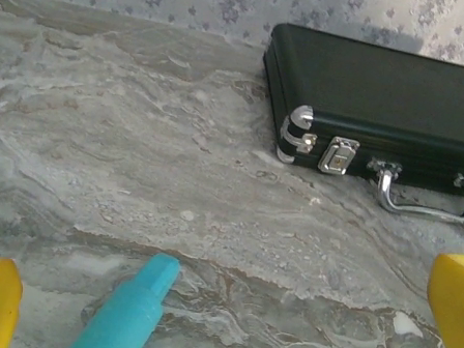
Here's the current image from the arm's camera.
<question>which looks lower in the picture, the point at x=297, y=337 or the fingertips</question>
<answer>the point at x=297, y=337</answer>
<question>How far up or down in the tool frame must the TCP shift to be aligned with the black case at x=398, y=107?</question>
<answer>87mm down</answer>
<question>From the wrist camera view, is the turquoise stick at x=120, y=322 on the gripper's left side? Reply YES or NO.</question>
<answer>YES</answer>
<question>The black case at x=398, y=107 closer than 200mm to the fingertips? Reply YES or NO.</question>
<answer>NO</answer>
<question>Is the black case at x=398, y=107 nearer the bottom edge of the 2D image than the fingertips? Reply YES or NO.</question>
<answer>NO</answer>
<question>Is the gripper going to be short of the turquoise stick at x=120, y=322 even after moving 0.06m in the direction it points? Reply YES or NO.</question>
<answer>YES</answer>
